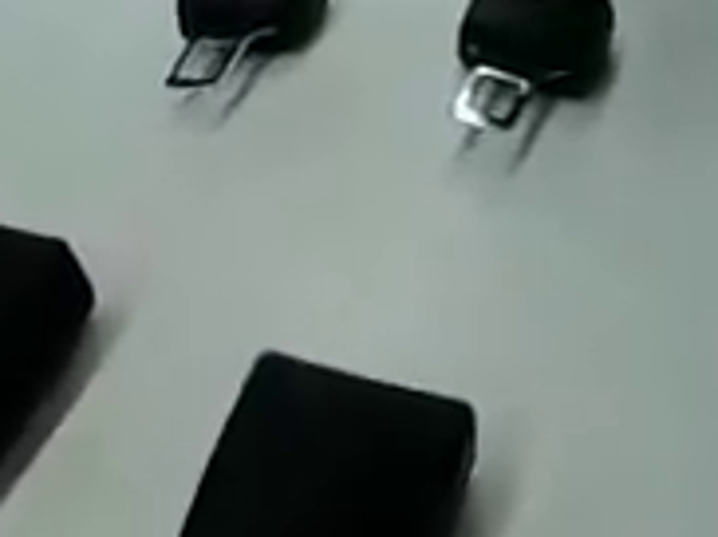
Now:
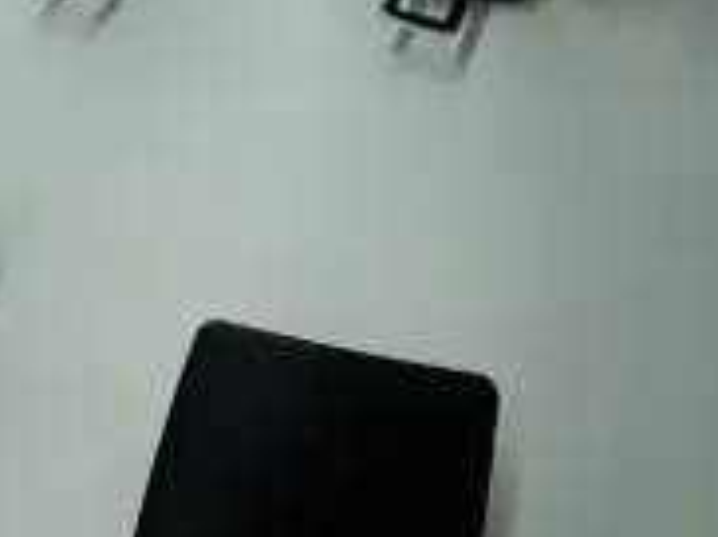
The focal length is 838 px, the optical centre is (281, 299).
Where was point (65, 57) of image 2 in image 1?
[196, 145]
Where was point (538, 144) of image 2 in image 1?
[580, 223]
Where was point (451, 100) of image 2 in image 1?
[512, 187]
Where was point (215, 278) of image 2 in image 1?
[296, 325]
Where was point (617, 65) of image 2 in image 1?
[665, 152]
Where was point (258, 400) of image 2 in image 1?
[292, 411]
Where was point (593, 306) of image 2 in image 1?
[606, 360]
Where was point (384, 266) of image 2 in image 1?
[433, 321]
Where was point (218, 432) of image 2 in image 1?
[266, 430]
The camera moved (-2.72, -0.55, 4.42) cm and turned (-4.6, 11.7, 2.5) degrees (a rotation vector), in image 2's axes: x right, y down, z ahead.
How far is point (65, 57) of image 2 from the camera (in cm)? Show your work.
Match in image 1: (196, 145)
Lens distortion: too large to triangulate
Estimated depth ≈ 21.3 cm
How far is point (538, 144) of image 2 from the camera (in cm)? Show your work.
Match in image 1: (580, 223)
Lens distortion: too large to triangulate
Estimated depth ≈ 20.2 cm
